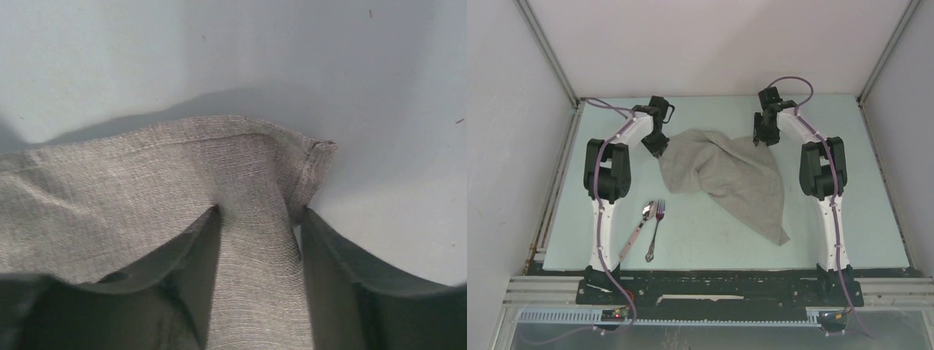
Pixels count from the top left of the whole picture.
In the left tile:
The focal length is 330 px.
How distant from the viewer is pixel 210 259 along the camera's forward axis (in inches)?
4.59

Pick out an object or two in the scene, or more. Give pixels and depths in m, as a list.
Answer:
- napkin [92, 199]: 0.167 m

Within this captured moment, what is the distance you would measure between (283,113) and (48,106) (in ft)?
0.34

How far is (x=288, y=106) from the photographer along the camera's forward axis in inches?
5.26

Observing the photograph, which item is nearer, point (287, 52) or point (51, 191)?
point (287, 52)

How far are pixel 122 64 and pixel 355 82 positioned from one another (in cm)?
9.6

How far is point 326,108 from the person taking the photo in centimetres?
13.1

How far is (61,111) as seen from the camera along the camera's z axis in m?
0.15

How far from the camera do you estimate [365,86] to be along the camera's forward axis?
4.92 inches

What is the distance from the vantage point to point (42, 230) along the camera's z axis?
169 mm

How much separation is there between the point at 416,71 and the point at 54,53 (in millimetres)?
147

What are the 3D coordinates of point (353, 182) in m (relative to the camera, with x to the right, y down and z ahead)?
(0.054, 0.003, 0.143)

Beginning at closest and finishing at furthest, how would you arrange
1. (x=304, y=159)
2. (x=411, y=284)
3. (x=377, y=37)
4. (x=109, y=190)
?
(x=411, y=284) < (x=377, y=37) < (x=304, y=159) < (x=109, y=190)

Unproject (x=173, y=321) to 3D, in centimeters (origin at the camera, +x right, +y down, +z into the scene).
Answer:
(-1.3, 3.1, 7.1)

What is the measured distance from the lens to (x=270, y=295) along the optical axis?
0.16 meters

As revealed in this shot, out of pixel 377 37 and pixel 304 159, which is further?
pixel 304 159

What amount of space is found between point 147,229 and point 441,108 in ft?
0.47

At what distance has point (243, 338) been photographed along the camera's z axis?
17.4 cm
